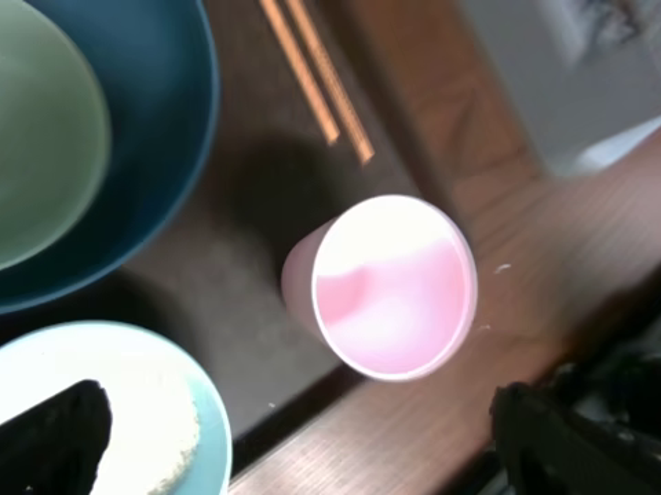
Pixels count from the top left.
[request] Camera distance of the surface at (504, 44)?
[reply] It's roughly 30.1 cm from the lens.
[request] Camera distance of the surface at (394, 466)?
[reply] It's roughly 27.8 cm from the lens.
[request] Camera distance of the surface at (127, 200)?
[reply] It's roughly 21.1 cm from the lens.
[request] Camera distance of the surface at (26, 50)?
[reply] It's roughly 21.1 cm from the lens.
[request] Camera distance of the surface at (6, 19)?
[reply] It's roughly 20.8 cm from the lens.
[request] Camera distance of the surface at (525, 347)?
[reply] It's roughly 32.1 cm from the lens.
